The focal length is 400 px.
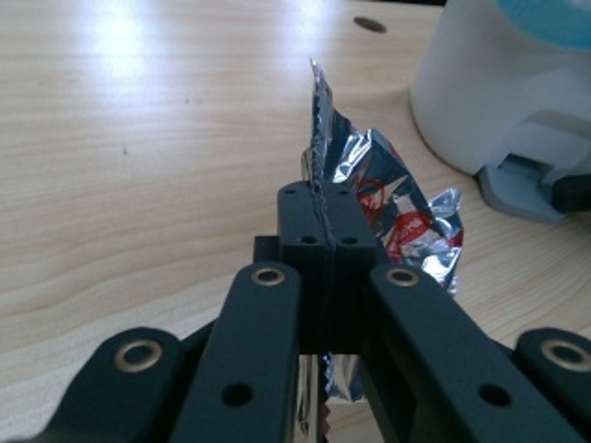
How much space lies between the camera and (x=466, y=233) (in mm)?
288

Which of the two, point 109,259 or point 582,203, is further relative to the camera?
point 582,203

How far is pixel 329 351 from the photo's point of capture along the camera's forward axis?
0.093 metres

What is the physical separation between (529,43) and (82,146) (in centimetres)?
29.1

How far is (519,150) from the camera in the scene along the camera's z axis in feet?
1.044

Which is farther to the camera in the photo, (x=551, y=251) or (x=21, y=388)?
(x=551, y=251)

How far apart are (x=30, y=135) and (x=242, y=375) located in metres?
0.258

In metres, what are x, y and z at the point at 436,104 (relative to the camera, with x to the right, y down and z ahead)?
(0.118, -0.099, 0.339)

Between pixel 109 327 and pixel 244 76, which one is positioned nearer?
pixel 109 327

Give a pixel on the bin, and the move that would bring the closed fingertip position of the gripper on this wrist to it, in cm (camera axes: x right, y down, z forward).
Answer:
(521, 102), offset (15.8, -8.0, 17.7)

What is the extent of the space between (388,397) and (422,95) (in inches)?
13.34

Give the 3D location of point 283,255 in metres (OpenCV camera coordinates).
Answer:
(-0.003, 0.007, 0.086)

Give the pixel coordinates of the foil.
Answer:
[394,198]

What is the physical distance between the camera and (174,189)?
0.804 feet

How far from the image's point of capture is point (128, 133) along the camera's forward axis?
26.8 centimetres

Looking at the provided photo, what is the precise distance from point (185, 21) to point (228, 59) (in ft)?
0.264

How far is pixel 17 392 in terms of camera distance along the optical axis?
0.152 m

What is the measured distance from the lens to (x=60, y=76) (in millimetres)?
292

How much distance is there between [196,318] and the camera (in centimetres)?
19.2
